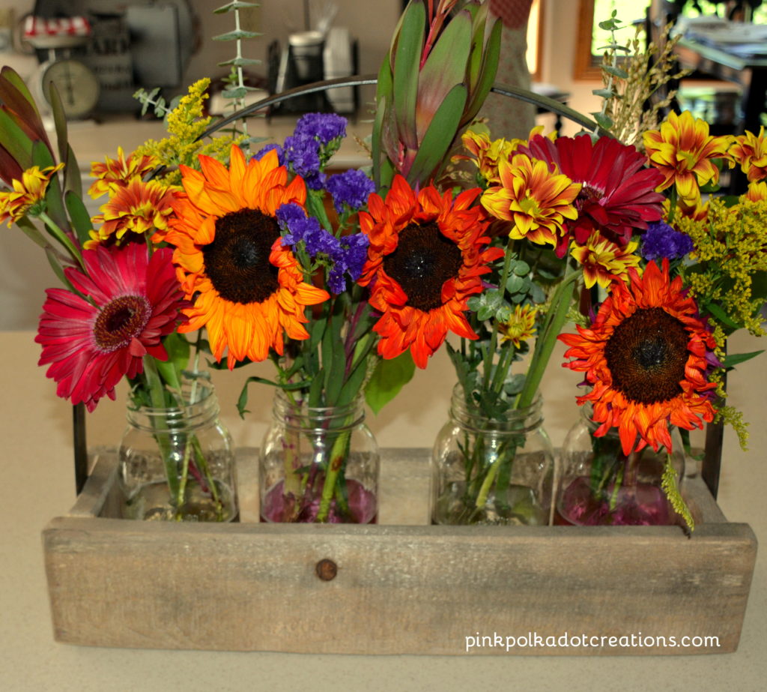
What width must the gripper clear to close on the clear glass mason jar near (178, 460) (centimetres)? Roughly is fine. ~8 cm
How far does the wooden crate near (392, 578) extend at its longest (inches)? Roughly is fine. ~19 in
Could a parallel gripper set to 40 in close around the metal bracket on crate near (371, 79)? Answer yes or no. Yes
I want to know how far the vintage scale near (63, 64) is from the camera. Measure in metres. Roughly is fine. ~2.73 m
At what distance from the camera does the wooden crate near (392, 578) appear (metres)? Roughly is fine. ~0.96 m
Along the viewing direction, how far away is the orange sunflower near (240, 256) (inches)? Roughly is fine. ~34 in
